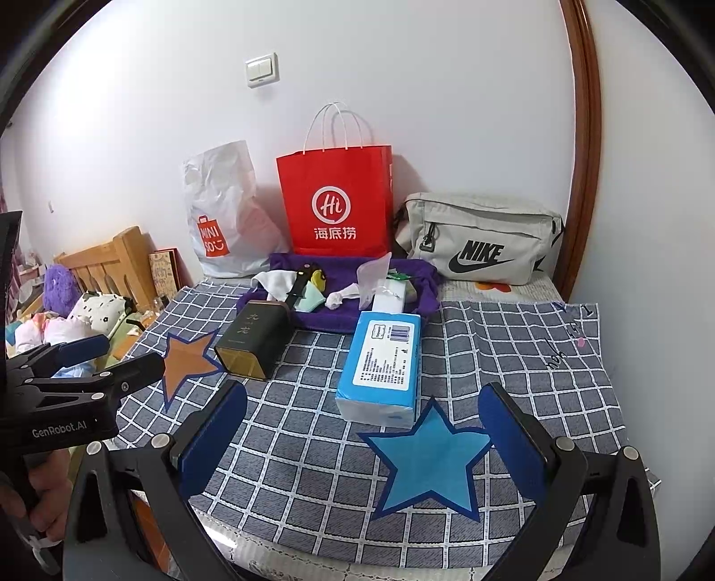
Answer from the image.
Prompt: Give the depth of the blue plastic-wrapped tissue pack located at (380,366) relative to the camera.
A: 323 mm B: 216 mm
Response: A: 323 mm

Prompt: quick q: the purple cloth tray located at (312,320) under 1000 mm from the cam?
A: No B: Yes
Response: B: Yes

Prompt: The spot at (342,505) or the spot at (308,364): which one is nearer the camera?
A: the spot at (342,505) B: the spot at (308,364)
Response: A: the spot at (342,505)

